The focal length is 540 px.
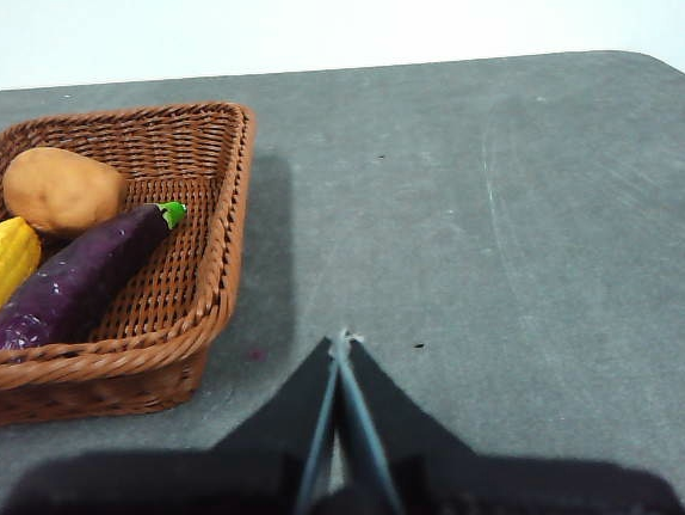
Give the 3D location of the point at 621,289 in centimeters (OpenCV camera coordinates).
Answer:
(16.8, 1.9, 32.6)

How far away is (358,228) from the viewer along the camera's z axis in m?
0.398

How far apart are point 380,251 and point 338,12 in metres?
0.429

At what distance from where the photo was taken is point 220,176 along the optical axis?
432 mm

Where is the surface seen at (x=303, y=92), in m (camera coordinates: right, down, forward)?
(-0.047, -0.201, 0.651)

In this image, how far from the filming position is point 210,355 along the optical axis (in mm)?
298

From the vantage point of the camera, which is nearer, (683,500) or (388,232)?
(683,500)

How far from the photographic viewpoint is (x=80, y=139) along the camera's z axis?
434 mm

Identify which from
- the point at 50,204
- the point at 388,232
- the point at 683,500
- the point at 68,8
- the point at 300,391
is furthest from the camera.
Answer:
the point at 68,8

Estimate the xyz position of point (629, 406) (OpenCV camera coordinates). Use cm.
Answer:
(13.6, 7.0, 25.7)

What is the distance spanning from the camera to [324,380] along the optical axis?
102 millimetres

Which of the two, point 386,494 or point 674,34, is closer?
point 386,494

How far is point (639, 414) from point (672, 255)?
14.6cm

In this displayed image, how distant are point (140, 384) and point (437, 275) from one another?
19.0cm

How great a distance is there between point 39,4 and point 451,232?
0.588 metres

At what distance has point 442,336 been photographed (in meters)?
0.301

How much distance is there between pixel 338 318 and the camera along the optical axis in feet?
1.041

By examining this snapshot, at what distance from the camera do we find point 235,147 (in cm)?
37.5

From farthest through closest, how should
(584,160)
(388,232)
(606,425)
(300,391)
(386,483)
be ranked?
(584,160) → (388,232) → (606,425) → (300,391) → (386,483)

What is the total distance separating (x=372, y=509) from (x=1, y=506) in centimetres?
22.1

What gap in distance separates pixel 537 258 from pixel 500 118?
0.246m

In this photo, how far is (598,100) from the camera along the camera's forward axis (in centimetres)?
58.0

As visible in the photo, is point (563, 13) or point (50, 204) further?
point (563, 13)
